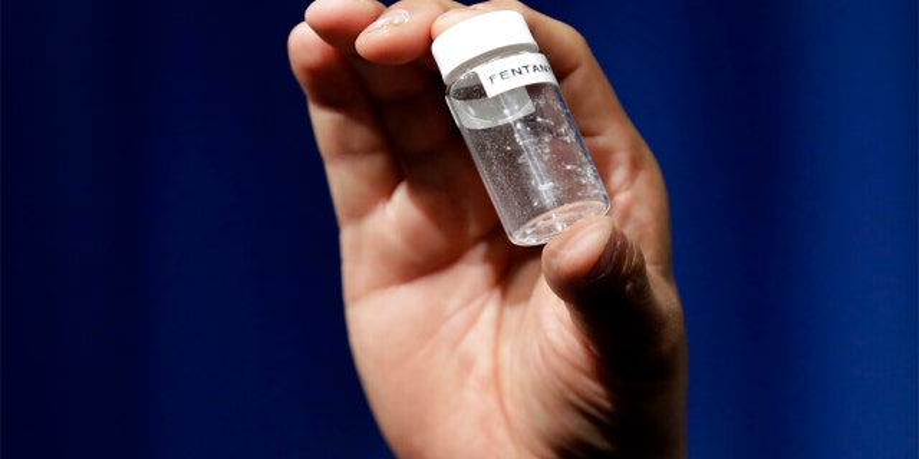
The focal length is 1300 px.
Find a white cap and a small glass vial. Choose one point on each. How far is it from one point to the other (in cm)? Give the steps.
White cap: pixel (480, 39), depth ≈ 31.2 cm
Small glass vial: pixel (517, 126), depth ≈ 31.8 cm
Gap across the image ≈ 2.3 cm
Depth gap = 31.8 − 31.2 = 0.6 cm
Straight-line distance = √(gap across the image² + depth gap²) = √(2.3² + 0.6²) = 2.4 cm
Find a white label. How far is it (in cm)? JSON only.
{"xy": [514, 73], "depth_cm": 30.8}
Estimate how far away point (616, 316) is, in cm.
30.5
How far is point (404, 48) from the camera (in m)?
0.327
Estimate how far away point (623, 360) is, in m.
0.322
